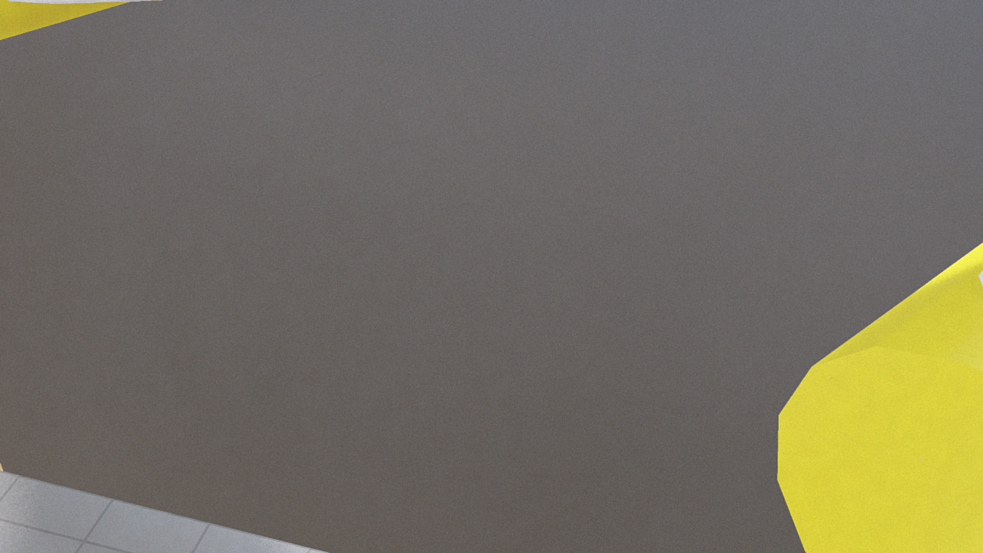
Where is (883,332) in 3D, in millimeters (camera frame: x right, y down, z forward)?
(61, 9, 174)

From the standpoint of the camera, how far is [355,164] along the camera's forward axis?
1.931 ft

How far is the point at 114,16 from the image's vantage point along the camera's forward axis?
0.57 metres

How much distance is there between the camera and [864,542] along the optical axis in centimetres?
18.6

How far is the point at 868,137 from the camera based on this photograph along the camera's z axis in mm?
501

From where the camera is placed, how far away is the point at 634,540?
0.71 meters

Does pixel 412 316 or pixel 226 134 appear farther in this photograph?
pixel 412 316

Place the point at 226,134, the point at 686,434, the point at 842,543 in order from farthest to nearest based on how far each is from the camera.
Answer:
the point at 686,434, the point at 226,134, the point at 842,543

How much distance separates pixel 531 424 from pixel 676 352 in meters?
0.11

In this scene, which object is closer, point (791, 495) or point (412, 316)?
point (791, 495)

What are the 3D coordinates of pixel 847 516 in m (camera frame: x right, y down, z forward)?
(0.059, 0.040, 0.186)

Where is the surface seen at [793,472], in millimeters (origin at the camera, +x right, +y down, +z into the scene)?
(52, 34, 192)

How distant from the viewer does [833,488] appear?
186 mm

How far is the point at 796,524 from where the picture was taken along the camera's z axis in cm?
19.7

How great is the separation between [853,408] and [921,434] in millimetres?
12

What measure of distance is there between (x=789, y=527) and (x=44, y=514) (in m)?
0.45

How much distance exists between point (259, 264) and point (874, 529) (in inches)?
20.20

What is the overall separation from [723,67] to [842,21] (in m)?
0.05

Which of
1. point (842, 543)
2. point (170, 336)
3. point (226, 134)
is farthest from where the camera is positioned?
point (170, 336)

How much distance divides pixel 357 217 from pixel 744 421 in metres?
0.24

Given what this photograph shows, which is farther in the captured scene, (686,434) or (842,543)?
(686,434)

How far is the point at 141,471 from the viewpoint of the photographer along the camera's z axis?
2.677 feet

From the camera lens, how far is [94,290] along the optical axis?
0.71 m
